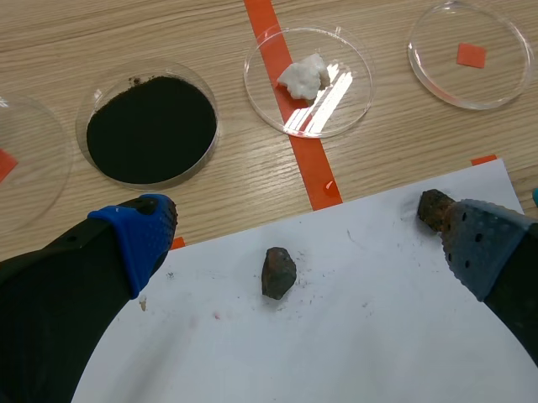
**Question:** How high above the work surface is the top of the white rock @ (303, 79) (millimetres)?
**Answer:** About 15 millimetres

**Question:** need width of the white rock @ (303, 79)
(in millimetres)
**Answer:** About 32 millimetres

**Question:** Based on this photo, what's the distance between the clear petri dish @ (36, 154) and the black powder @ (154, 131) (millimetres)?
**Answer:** About 76 millimetres

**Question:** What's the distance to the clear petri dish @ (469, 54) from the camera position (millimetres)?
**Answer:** About 250 millimetres

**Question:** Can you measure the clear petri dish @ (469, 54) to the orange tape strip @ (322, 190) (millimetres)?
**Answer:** About 162 millimetres

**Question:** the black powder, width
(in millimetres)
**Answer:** About 83 millimetres

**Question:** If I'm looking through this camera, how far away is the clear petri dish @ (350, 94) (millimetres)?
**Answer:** About 234 millimetres

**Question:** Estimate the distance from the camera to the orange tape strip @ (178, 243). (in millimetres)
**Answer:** About 200 millimetres

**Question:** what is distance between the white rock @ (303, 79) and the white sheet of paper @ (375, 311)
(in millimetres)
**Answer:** About 155 millimetres

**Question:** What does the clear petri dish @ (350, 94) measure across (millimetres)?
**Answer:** About 94 millimetres

